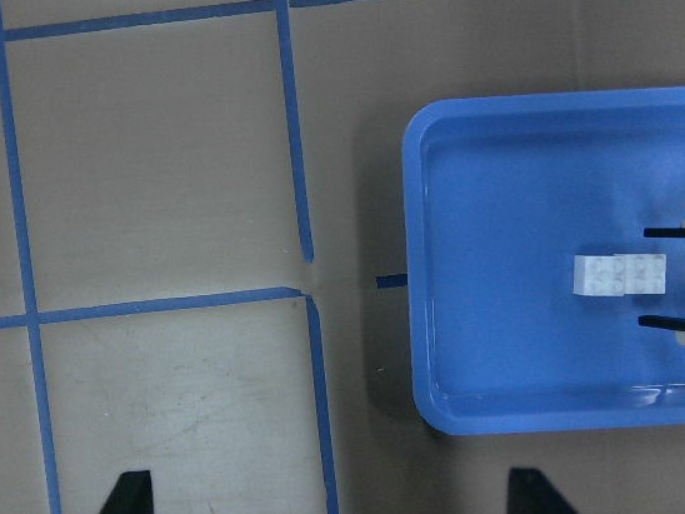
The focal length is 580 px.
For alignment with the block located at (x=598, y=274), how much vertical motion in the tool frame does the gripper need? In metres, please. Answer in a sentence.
In the end effector frame, the vertical misalignment between the approach axis and the block located at (x=598, y=274) is 0.019 meters up.
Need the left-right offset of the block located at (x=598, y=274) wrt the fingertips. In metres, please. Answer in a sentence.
In the left-right direction, the block located at (x=598, y=274) is displaced from the claw by 0.237 meters to the right.
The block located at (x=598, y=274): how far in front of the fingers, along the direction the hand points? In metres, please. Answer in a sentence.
To be level with the block located at (x=598, y=274), the gripper must still advance 0.308 meters.
